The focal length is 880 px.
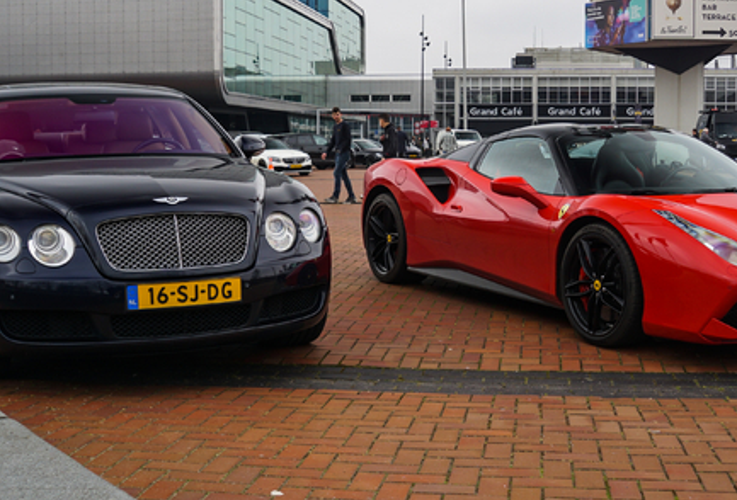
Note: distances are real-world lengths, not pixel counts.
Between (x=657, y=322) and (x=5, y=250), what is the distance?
10.4ft

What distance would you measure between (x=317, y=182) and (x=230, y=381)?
2332 cm

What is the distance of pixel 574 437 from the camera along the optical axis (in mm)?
3508

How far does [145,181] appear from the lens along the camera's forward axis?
449 cm

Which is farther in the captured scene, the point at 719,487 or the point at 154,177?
the point at 154,177

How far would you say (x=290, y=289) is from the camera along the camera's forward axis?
4.42m

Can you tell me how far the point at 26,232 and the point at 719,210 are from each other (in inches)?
138

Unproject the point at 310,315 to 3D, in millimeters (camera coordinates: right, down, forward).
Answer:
(-295, 335, 4579)

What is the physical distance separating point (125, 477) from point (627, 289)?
2.74m

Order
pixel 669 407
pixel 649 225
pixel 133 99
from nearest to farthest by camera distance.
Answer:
pixel 669 407 < pixel 649 225 < pixel 133 99

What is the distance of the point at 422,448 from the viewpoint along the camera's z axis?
136 inches

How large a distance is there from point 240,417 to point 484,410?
106 cm

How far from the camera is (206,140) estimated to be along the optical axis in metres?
5.66

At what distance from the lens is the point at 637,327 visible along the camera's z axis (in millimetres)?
4668

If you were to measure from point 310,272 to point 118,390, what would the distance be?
1.08m

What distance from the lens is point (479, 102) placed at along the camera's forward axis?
7522 cm

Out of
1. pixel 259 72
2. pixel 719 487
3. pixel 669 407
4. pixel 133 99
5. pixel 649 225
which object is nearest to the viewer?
pixel 719 487

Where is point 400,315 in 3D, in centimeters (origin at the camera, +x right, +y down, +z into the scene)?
(22, 45, 605)

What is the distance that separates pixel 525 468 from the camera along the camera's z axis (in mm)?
3188

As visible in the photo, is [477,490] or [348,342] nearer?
[477,490]

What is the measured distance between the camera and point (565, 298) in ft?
16.9

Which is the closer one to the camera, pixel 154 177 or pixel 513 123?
pixel 154 177

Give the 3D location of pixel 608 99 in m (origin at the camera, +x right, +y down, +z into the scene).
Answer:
(20.50, -12.86, 73.94)
